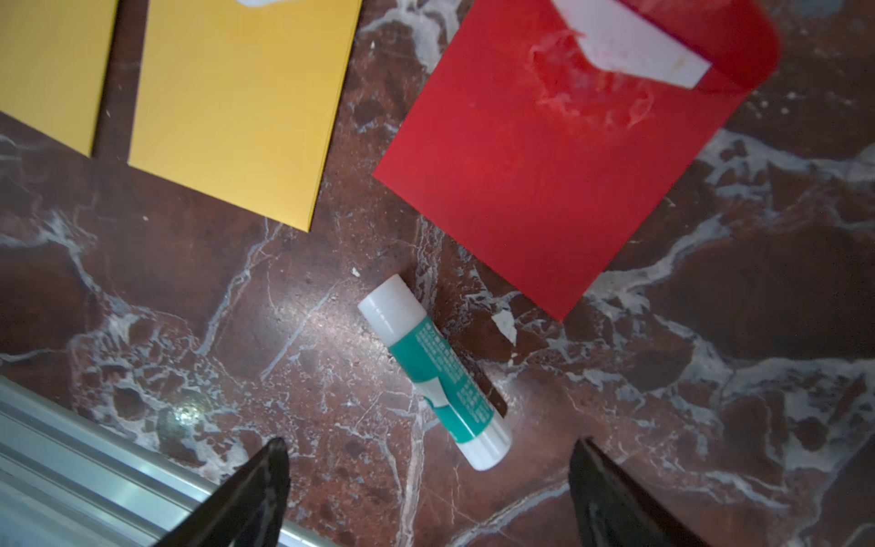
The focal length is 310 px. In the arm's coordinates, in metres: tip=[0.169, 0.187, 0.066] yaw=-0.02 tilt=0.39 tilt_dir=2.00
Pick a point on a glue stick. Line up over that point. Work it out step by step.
Glue stick: pixel (433, 374)
Spot straight below the gripper: (444, 391)
Gap right in the picture ≈ -0.005 m
Gap up in the picture ≈ 0.006 m
Picture right, in the arm's axes = (cos(yaw), sin(yaw)) = (cos(-0.02), sin(-0.02)) = (1.000, -0.020)
Picture up, in the arm's axes = (-sin(yaw), cos(yaw)) = (0.020, 1.000)
Move = gap right × picture right + gap up × picture up = -0.005 × (1.000, -0.020) + 0.006 × (0.020, 1.000) = (-0.005, 0.006) m
Target = tip + move = (0.169, 0.187) + (-0.005, 0.006) = (0.164, 0.193) m
Length of the move = √((-0.005)² + 0.006²) = 0.008 m
Lined up before moving (within 0.02 m)? 0.008 < 0.02, so yes
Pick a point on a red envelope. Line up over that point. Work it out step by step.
Red envelope: pixel (545, 156)
Spot straight below the gripper: (444, 391)
Gap right in the picture ≈ 0.040 m
Gap up in the picture ≈ 0.094 m
Picture right, in the arm's axes = (cos(yaw), sin(yaw)) = (cos(-0.02), sin(-0.02)) = (1.000, -0.020)
Picture up, in the arm's axes = (-sin(yaw), cos(yaw)) = (0.020, 1.000)
Move = gap right × picture right + gap up × picture up = 0.040 × (1.000, -0.020) + 0.094 × (0.020, 1.000) = (0.042, 0.093) m
Target = tip + move = (0.169, 0.187) + (0.042, 0.093) = (0.211, 0.280) m
Length of the move = √(0.042² + 0.093²) = 0.102 m
Lined up before moving (within 0.02 m)? 0.102 ≥ 0.02, so no
